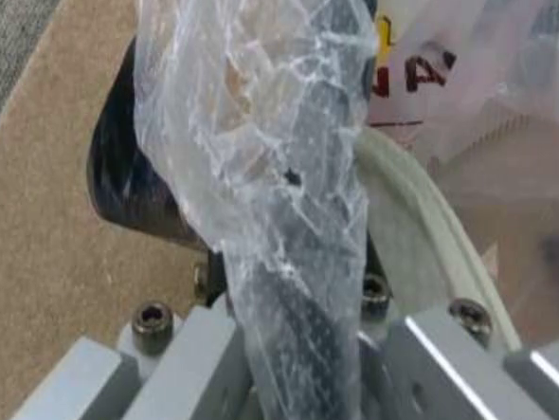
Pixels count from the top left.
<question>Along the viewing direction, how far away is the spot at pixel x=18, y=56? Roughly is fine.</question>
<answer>approximately 43 centimetres</answer>
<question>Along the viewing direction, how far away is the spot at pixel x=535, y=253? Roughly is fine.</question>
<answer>approximately 24 centimetres</answer>
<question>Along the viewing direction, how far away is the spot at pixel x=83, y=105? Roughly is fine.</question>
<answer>approximately 43 centimetres</answer>
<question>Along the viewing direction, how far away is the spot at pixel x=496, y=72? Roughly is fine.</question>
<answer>approximately 20 centimetres</answer>
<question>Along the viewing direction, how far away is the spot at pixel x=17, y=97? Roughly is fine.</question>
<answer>approximately 42 centimetres</answer>
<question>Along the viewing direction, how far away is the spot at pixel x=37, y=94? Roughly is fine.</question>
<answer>approximately 42 centimetres</answer>
